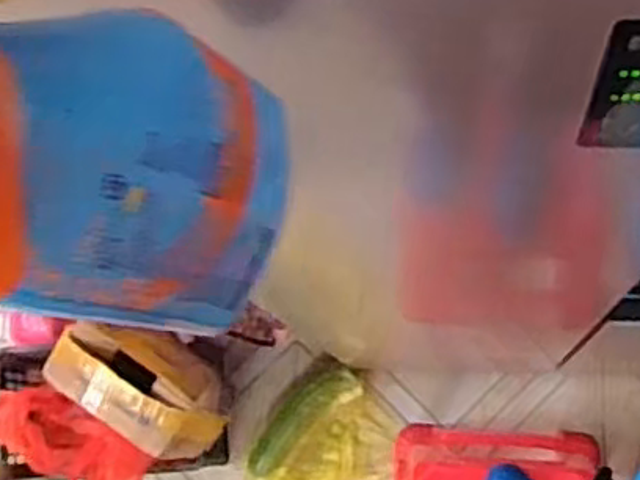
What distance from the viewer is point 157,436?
1.591m

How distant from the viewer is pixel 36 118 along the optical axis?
0.245 meters

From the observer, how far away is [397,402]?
191.8cm

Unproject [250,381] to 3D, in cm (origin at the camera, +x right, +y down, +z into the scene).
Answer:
(-14.0, 28.7, 198.9)

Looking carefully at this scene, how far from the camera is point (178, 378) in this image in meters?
1.585

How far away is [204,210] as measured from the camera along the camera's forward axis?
1.054 feet

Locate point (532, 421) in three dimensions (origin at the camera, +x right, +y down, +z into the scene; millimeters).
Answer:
(420, 359, 1900)

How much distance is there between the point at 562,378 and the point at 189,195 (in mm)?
1684

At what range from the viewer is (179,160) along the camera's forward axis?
0.302m

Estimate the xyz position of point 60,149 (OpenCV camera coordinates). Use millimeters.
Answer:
(-65, -22, 255)

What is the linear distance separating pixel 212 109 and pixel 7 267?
0.089 meters

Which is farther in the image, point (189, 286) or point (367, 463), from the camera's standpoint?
point (367, 463)

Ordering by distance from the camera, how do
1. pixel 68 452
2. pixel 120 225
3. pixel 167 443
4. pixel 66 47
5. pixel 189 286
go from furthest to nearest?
pixel 68 452 > pixel 167 443 > pixel 189 286 > pixel 120 225 > pixel 66 47

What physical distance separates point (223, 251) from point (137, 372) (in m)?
1.322

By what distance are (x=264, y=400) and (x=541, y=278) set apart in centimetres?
61.0

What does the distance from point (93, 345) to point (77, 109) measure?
1441 mm

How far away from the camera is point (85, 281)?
0.281m

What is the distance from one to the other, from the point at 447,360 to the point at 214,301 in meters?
1.818

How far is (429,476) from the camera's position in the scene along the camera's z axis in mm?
1415

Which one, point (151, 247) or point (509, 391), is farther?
point (509, 391)

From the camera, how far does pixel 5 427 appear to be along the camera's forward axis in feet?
5.653

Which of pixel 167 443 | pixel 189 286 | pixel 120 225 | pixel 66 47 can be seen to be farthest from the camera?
pixel 167 443
